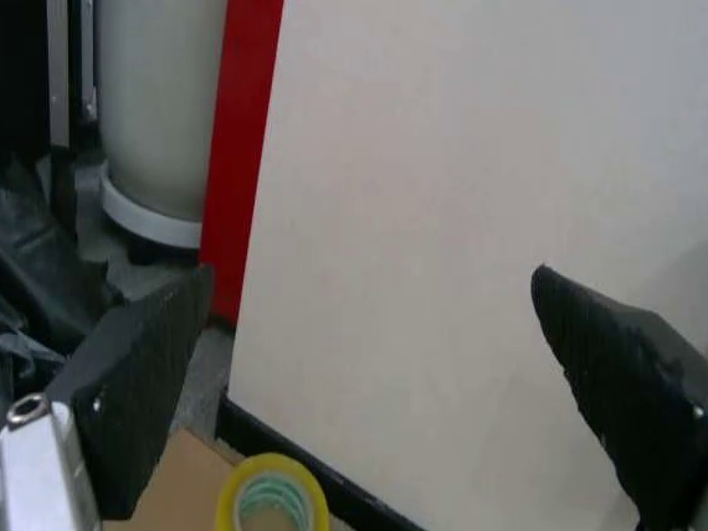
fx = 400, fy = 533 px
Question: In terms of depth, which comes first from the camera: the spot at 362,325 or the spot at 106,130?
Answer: The spot at 362,325 is closer to the camera.

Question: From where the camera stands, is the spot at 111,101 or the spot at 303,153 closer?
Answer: The spot at 303,153 is closer to the camera.

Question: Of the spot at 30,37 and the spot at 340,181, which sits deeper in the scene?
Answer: My answer is the spot at 30,37.

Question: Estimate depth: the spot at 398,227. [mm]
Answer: Estimated at 446 millimeters.

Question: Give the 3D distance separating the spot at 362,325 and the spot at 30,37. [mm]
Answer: That's roughly 655 millimeters.

